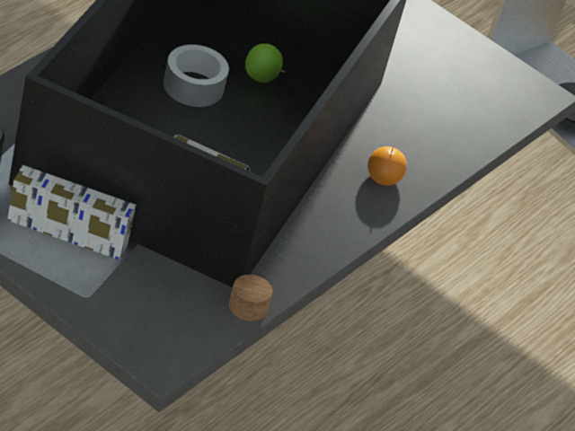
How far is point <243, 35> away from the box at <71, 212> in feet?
approx. 2.1 feet

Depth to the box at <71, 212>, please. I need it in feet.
approx. 11.0 feet

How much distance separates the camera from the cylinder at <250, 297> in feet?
approx. 10.9 feet

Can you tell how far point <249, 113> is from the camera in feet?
approx. 12.1 feet

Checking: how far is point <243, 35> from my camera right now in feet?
approx. 12.6 feet

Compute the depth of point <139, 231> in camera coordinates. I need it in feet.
approx. 11.2 feet

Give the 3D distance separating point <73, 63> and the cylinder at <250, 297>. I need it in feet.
approx. 1.6 feet

